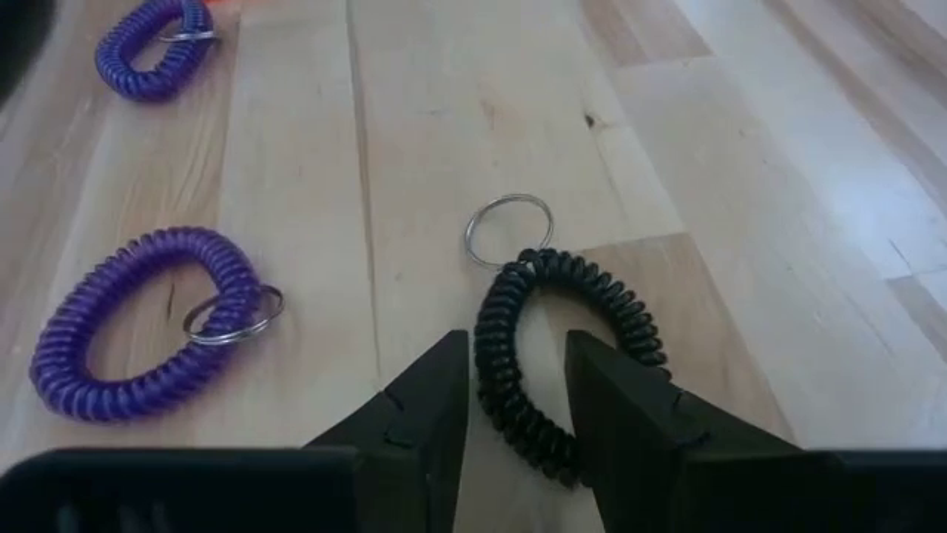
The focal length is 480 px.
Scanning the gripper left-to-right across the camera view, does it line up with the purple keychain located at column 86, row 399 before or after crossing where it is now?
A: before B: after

A

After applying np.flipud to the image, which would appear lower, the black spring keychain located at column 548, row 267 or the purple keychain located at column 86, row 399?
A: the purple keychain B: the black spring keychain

B

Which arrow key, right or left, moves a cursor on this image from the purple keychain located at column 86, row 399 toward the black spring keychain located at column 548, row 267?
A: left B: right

B

